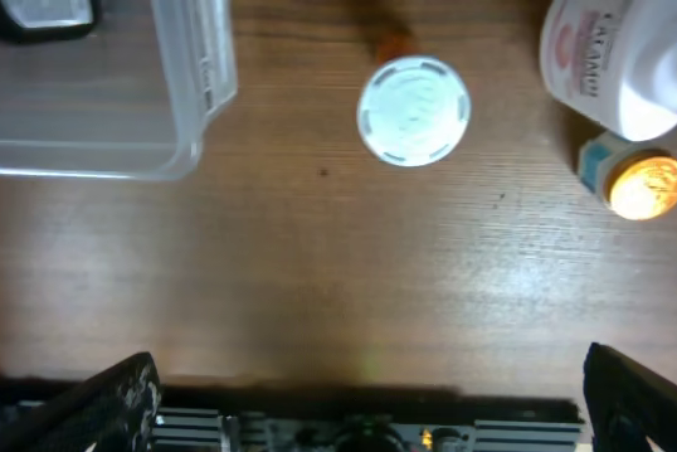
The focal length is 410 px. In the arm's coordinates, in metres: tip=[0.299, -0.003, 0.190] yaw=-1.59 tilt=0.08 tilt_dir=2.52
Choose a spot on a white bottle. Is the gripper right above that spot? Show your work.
White bottle: at (651, 64)
Spot straight below the gripper: (370, 134)
Offset right in the picture ~ 0.103 m
Offset up in the picture ~ 0.058 m
Picture right, in the arm's axes = (cos(yaw), sin(yaw)) = (cos(-1.59), sin(-1.59)) = (-0.019, -1.000)
Picture up, in the arm's axes = (-sin(yaw), cos(yaw)) = (1.000, -0.019)
Move = offset right * picture right + offset up * picture up = 0.103 * (-0.019, -1.000) + 0.058 * (1.000, -0.019) = (0.056, -0.104) m
Target = tip + move = (0.299, -0.003) + (0.056, -0.104) = (0.355, -0.107) m
Distance to move = sqrt(0.056**2 + (-0.104)**2) = 0.118 m
Lined up (within 0.02 m)? 0.118 >= 0.02, so no
